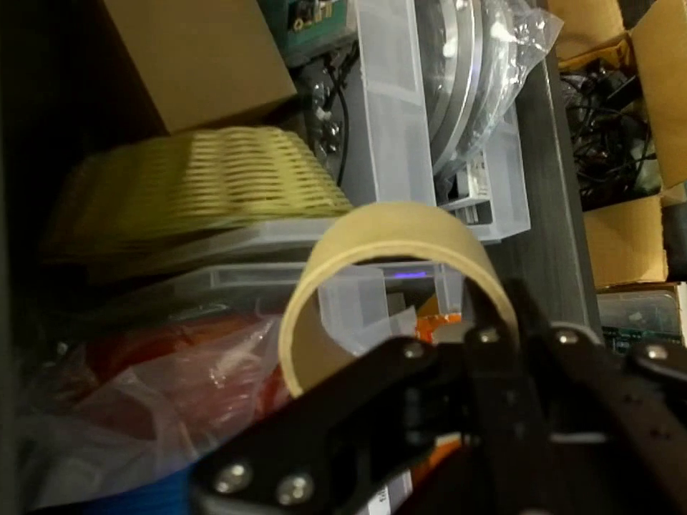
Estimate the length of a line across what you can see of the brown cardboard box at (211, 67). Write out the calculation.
Physical size ≈ 12.6 cm
Opposite edges: (92, 70), (285, 66)
Size in pixels = √((285 - 92)² + (70 - 66)²) = 193 px
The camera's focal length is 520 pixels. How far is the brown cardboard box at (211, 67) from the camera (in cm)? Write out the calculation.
Depth = focal length × physical size / size in pixels = 520 × 12.6 / 193 = 33.9 cm
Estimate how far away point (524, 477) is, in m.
0.075
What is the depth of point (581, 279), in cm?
40.7
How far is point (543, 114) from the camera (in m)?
0.426
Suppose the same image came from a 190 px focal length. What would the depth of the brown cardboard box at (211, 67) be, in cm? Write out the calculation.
Depth = focal length × physical size / size in pixels = 190 × 12.6 / 193 = 12.4 cm
